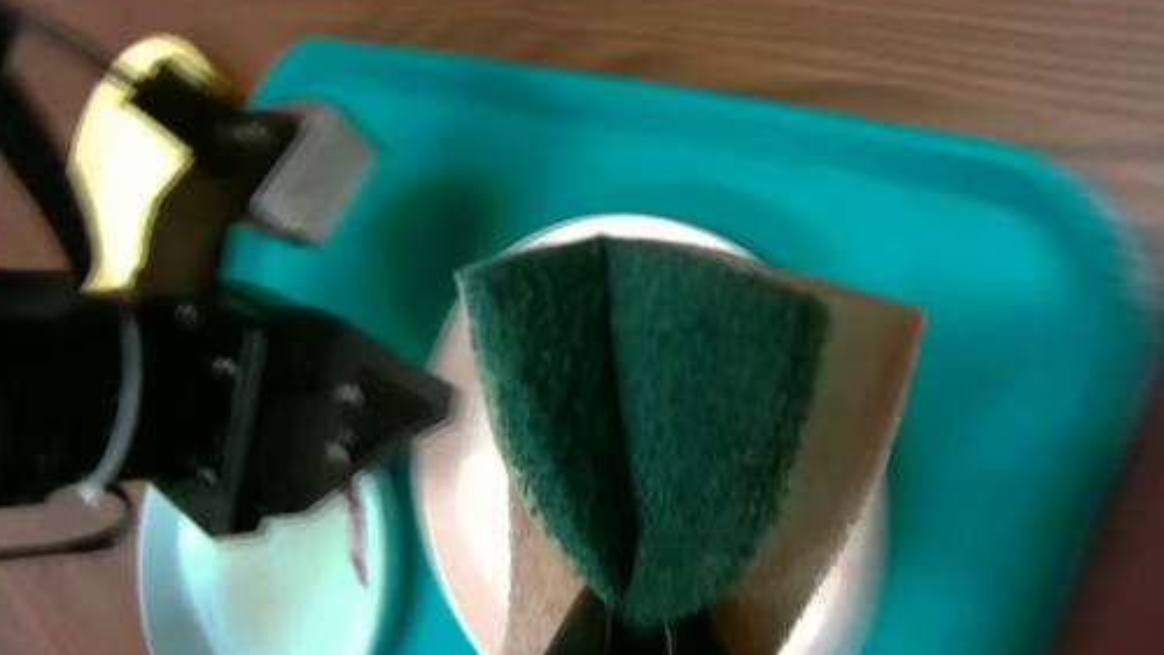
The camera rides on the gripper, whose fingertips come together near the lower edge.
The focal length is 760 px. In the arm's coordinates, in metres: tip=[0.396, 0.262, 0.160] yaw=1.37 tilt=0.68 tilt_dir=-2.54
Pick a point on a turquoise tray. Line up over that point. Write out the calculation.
Turquoise tray: at (934, 220)
Spot straight below the gripper: (899, 471)
Error right in the picture ≈ 0.011 m
Error up in the picture ≈ 0.078 m
Picture right, in the arm's axes = (cos(yaw), sin(yaw)) = (cos(1.37), sin(1.37)) = (0.199, 0.980)
Picture up, in the arm's axes = (-sin(yaw), cos(yaw)) = (-0.980, 0.199)
Move = error right × picture right + error up × picture up = 0.011 × (0.199, 0.980) + 0.078 × (-0.980, 0.199) = (-0.074, 0.026) m
New position = tip + move = (0.396, 0.262) + (-0.074, 0.026) = (0.322, 0.288) m
Length of the move = √((-0.074)² + 0.026²) = 0.078 m
Lined up already (within 0.02 m)? 0.078 ≥ 0.02, so no
